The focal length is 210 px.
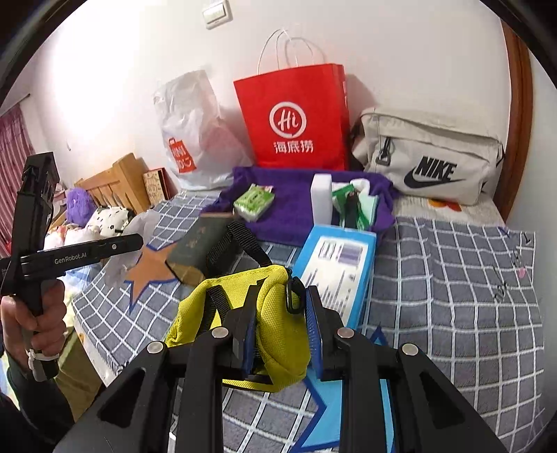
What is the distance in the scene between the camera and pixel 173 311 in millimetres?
293

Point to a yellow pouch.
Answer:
(198, 307)

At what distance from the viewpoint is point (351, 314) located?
0.630ft

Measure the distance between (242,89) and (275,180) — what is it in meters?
0.237

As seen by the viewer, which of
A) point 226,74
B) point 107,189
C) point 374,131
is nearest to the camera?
point 374,131

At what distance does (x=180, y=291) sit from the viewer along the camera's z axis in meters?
0.320

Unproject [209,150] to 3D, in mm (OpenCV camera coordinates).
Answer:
(-175, -208, 462)

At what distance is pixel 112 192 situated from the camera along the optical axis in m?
1.034

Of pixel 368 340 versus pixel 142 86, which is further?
pixel 142 86

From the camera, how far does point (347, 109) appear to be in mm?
430

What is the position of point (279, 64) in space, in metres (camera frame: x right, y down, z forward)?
(-0.008, -0.443, 0.421)

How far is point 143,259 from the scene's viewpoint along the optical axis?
1.307ft

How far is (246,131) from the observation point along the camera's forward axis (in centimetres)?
58.8

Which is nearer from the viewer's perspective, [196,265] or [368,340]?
[368,340]

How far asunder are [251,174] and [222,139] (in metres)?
0.118

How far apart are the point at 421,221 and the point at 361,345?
35.3 cm

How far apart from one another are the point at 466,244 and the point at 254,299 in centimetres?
37.8

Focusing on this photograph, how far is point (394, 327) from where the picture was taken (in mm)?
218
